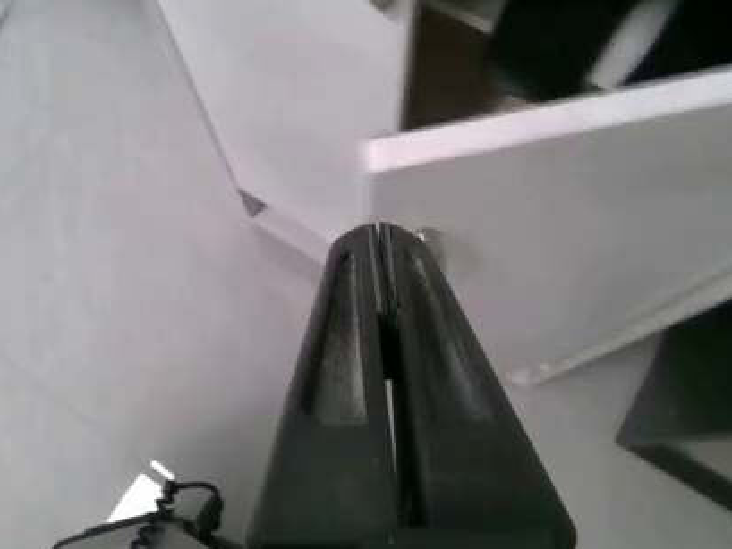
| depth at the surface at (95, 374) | 40.4in. |
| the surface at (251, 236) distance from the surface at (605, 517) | 28.8in. |
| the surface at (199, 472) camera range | 38.4in. |
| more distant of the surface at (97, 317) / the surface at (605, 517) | The surface at (97, 317). |
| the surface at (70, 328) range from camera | 41.3in. |
